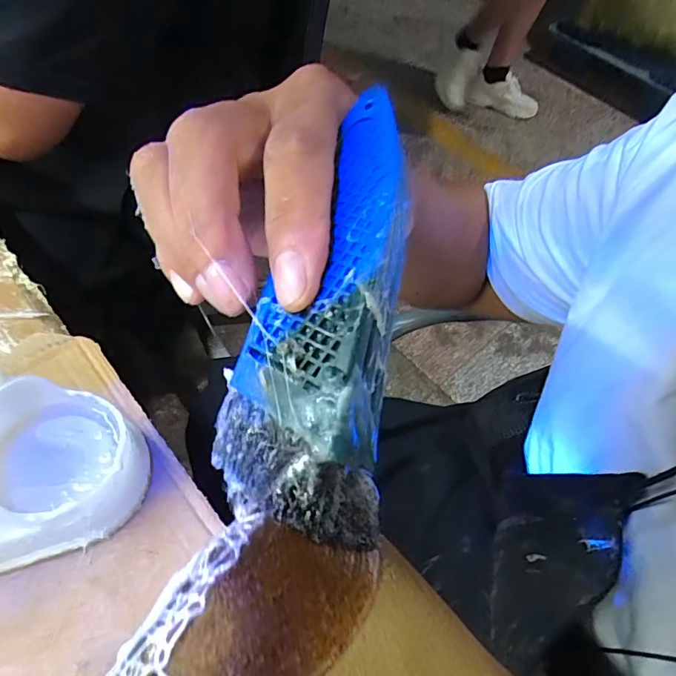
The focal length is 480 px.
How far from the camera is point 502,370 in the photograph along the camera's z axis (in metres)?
1.309

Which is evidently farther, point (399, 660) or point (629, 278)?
point (629, 278)

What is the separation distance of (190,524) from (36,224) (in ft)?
1.678

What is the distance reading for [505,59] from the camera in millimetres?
2094

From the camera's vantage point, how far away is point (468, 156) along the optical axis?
6.388 feet

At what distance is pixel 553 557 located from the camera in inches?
10.15

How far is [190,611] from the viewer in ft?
0.260

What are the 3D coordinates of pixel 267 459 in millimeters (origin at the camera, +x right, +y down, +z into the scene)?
(-15, 26, 102)

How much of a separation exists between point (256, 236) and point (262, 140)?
0.167 feet

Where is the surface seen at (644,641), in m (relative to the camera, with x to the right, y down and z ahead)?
(0.144, 0.143, 0.226)

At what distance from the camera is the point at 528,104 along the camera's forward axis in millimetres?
2119

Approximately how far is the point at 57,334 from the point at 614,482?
1.404 feet

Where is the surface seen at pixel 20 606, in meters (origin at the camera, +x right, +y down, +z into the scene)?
(-0.199, 0.168, 0.302)

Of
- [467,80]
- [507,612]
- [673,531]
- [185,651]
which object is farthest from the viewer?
[467,80]

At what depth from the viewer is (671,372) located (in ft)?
0.761

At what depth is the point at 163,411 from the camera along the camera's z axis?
113.2cm

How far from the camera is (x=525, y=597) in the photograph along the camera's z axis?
0.863ft

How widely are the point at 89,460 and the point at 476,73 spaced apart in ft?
7.432

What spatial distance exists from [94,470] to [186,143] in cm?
26.2

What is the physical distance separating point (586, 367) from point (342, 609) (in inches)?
9.20

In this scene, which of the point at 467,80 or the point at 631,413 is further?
the point at 467,80

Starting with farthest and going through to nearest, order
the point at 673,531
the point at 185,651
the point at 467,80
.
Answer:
the point at 467,80, the point at 673,531, the point at 185,651

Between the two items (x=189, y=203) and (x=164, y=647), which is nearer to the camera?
(x=164, y=647)
